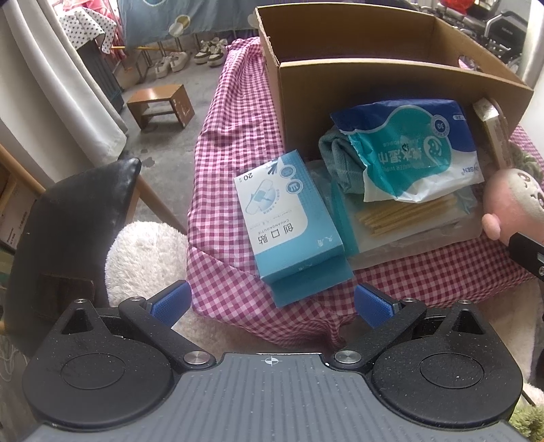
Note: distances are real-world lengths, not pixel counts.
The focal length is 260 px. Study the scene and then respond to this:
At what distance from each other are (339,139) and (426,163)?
76mm

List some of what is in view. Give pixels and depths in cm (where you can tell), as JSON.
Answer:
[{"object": "blue plaster box", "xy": [289, 218], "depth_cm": 20.2}, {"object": "black chair", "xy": [68, 220], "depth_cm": 34.0}, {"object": "toy", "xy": [513, 201]}, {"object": "grey-green cloth", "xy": [340, 160], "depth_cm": 19.9}, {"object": "white fluffy cushion", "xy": [146, 251], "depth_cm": 25.9}]

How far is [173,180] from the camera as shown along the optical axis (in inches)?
35.02

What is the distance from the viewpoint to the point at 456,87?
7.06 inches

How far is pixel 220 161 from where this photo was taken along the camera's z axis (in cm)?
27.4

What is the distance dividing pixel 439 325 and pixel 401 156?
0.137 metres

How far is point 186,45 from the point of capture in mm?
1431

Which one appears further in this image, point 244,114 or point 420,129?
point 244,114

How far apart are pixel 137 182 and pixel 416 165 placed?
1.334 feet

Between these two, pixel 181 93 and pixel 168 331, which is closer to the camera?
pixel 168 331

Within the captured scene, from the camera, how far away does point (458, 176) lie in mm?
166

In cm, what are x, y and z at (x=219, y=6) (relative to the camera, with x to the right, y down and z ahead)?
(-33.6, -138.3, 116.2)

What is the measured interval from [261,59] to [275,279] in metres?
0.405

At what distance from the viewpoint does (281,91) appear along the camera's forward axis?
7.63 inches

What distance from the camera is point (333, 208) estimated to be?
0.219 metres

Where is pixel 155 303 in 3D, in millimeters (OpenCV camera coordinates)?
(-48, 33, 93)

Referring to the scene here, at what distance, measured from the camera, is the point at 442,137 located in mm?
170

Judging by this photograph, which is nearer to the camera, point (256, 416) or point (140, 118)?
point (256, 416)
